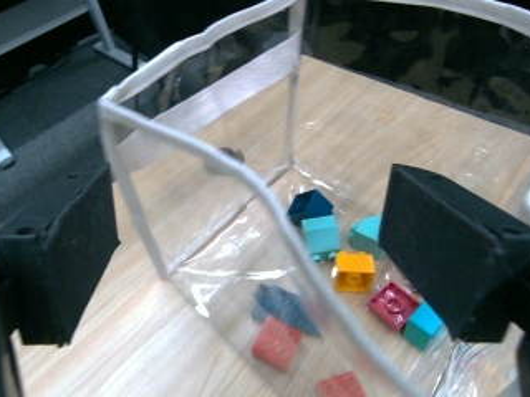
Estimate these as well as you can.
### Scanning the photo from top to bottom, which of the teal brick at x=322, y=234 or the red brick at x=277, y=341 would you reach last?
the red brick

### Suppose the photo is turned upside down. Does the orange brick at x=355, y=272 end up nearer the top than the red brick at x=277, y=341?
no

